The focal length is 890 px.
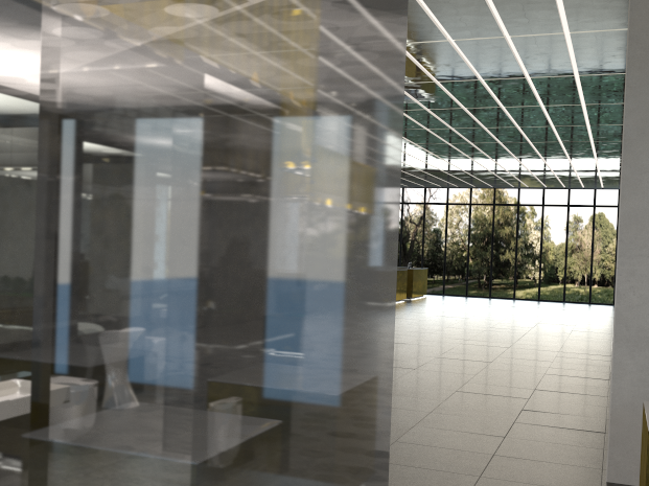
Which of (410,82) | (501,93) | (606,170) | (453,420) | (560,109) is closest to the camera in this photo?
(453,420)

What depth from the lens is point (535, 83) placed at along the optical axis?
1893 centimetres

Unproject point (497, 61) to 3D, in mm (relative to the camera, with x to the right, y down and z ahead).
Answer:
(3052, -3242, 16795)

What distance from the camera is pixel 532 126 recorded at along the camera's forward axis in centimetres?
2547

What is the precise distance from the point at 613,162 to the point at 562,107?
537 inches

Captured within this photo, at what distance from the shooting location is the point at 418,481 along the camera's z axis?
978 centimetres

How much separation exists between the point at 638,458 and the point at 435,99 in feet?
40.0

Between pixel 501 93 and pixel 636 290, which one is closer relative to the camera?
pixel 636 290

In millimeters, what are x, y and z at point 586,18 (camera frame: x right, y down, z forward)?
(3720, -3224, 13747)

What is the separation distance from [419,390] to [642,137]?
707cm

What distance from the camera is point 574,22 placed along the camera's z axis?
14.0m

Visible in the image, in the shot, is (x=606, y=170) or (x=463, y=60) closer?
(x=463, y=60)

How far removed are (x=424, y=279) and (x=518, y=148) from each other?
17.8 metres

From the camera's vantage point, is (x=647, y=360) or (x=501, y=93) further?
(x=501, y=93)

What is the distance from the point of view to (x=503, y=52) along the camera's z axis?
633 inches

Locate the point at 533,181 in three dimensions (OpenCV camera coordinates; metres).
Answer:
(9.71, -2.88, 44.52)

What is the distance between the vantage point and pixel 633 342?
408 inches

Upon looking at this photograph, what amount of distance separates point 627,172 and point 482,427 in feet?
14.4

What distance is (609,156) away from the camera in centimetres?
3256

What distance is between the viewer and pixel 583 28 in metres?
14.4

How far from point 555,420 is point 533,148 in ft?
59.1

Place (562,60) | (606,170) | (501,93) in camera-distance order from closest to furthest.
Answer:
(562,60), (501,93), (606,170)

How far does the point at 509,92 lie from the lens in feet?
65.8
